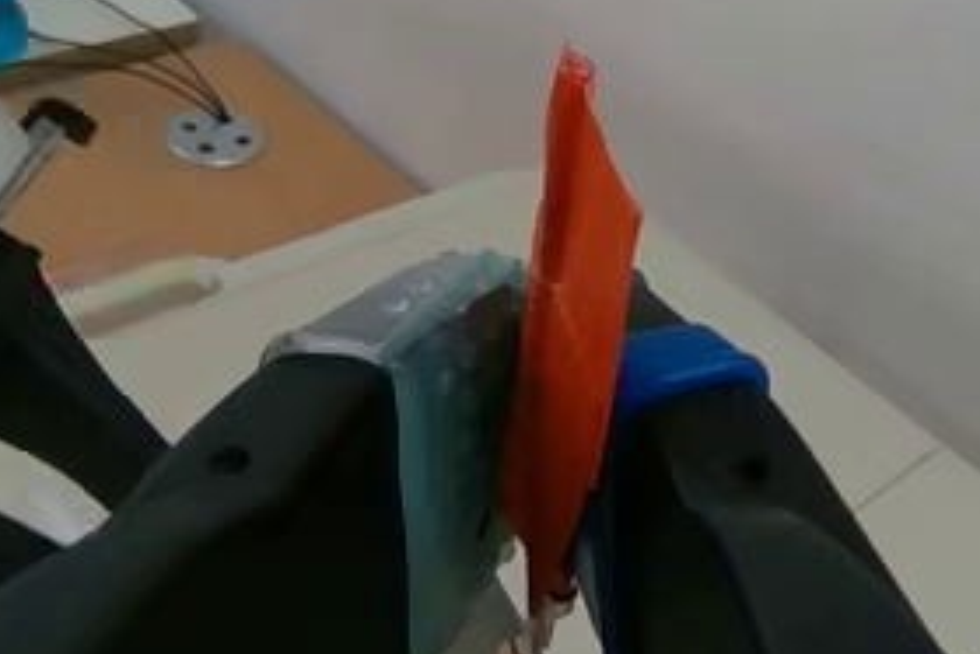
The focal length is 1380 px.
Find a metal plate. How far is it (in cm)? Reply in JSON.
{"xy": [204, 141], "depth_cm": 107.5}
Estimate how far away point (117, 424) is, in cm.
28.8
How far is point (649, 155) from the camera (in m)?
0.93
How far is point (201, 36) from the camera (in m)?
1.20
